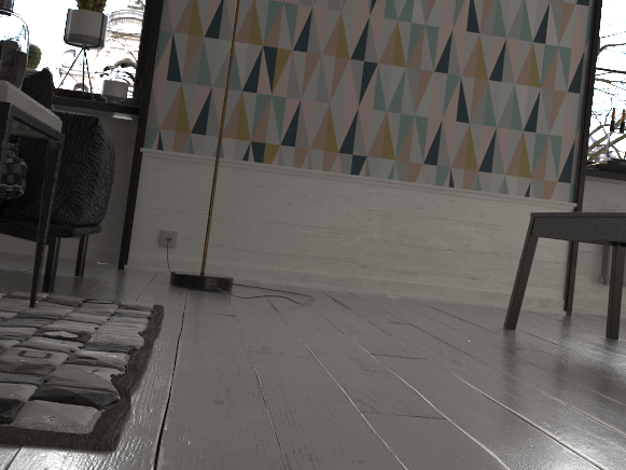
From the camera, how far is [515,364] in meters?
2.55

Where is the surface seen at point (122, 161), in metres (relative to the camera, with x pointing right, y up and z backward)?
(-0.99, 0.39, -5.06)

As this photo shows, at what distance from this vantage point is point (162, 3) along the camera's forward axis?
15.6 ft

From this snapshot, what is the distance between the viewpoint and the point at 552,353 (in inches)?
116

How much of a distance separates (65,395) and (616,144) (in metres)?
38.3

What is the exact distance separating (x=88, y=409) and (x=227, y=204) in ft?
11.6

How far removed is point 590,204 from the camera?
5.36 m

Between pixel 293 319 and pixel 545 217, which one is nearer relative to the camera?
pixel 293 319

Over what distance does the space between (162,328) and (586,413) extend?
113cm

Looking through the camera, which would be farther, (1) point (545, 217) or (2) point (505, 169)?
(2) point (505, 169)

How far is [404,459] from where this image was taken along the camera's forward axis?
1316mm

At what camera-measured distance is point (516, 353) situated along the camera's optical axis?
9.33ft

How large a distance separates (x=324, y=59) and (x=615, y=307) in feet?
6.64

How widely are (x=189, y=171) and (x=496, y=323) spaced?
5.89 feet

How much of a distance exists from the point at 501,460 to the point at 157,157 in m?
3.63

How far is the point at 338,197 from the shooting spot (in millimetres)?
4900

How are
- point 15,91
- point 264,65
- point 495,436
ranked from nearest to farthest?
point 495,436, point 15,91, point 264,65

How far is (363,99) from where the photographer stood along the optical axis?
16.1 ft

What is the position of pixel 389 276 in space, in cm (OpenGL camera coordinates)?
(40, -21, -494)

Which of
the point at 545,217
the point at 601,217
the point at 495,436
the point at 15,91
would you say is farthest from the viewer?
the point at 545,217

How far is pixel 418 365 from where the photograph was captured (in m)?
2.31

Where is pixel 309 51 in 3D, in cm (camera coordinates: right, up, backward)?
(-2, 95, -487)

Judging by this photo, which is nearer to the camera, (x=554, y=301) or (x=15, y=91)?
(x=15, y=91)
